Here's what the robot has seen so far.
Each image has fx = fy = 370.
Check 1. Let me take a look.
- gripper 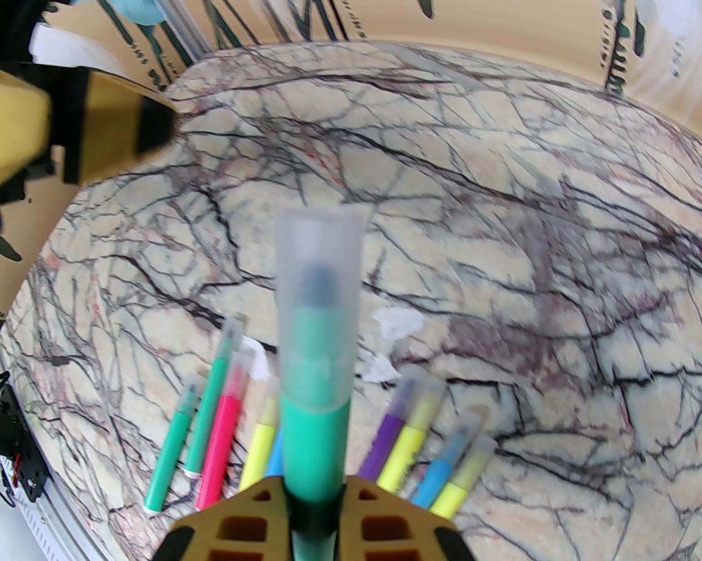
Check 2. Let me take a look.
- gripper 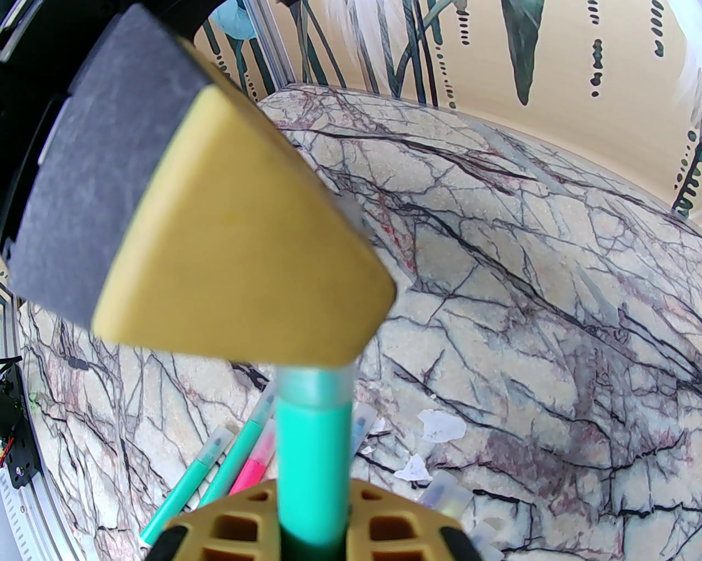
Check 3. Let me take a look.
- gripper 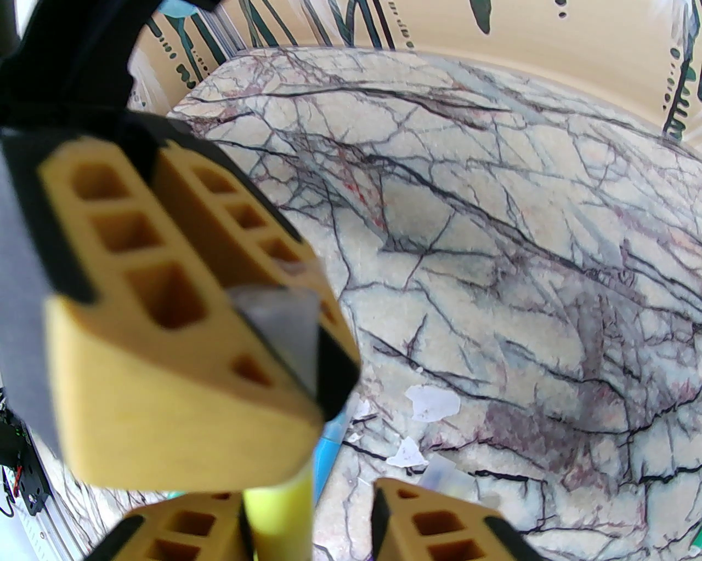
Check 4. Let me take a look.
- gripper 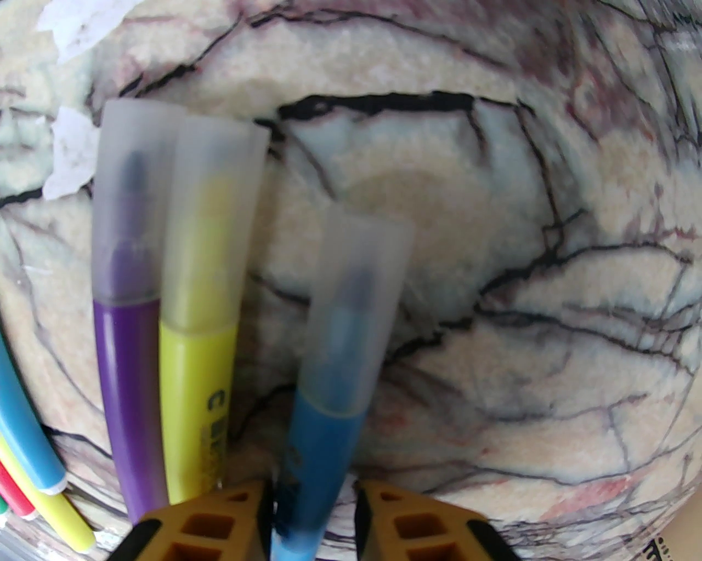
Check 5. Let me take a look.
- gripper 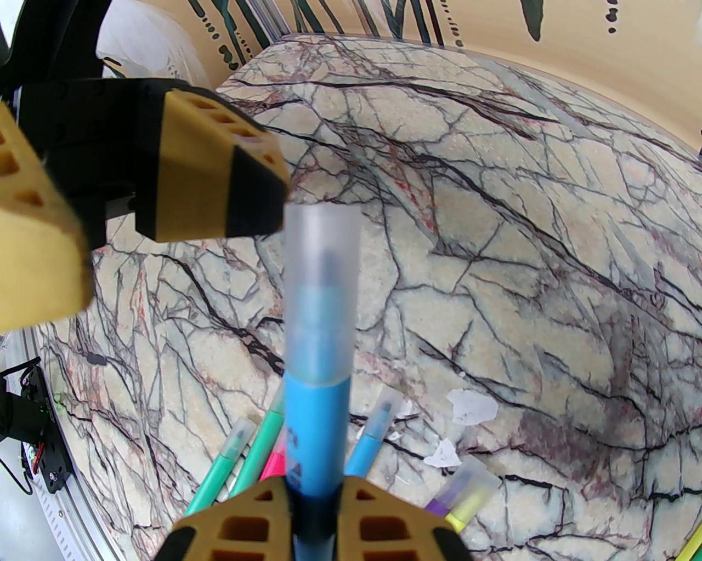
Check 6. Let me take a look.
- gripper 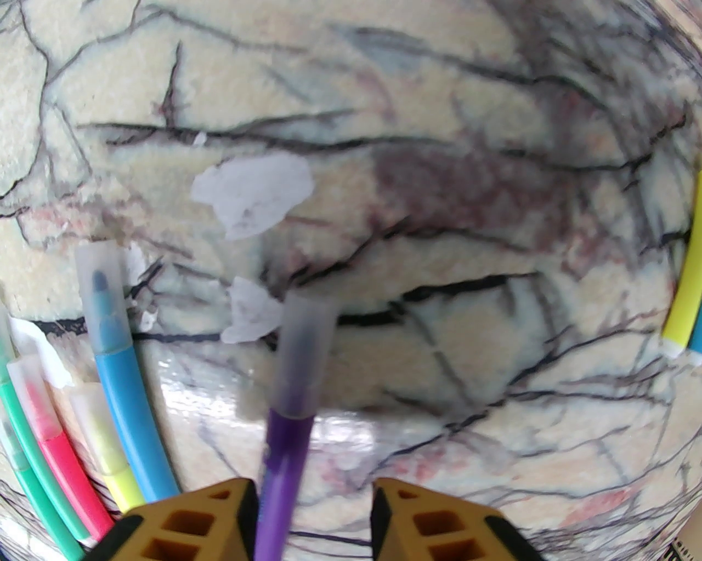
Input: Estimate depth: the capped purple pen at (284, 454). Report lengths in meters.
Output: ~0.108 m
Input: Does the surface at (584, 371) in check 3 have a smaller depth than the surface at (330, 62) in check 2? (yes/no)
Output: yes
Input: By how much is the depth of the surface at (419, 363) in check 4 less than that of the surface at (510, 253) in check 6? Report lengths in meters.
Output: 0.029 m
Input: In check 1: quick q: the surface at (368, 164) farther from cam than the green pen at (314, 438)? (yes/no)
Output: yes
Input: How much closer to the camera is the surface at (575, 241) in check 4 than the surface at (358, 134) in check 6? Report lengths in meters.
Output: 0.035 m
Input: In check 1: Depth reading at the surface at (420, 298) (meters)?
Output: ~0.257 m
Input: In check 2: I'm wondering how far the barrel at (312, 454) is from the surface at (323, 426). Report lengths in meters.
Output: ~0.006 m
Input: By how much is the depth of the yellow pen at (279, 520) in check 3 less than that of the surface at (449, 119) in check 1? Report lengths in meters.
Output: 0.261 m
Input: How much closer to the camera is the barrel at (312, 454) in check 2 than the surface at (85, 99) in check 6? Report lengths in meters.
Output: 0.042 m
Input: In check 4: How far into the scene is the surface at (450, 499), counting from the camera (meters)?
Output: ~0.094 m
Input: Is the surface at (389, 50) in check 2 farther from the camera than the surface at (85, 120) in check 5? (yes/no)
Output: yes
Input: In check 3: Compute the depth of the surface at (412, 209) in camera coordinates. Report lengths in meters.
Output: ~0.288 m
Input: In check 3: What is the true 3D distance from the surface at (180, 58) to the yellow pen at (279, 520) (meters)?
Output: ~0.767 m
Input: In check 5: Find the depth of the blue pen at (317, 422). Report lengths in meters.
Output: ~0.072 m
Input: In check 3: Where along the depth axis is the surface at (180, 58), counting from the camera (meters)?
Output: ~0.587 m
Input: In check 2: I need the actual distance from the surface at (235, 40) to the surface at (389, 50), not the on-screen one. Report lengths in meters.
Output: ~0.334 m
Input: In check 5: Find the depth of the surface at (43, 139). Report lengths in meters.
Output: ~0.088 m
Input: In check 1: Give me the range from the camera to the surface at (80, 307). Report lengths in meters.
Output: ~0.389 m
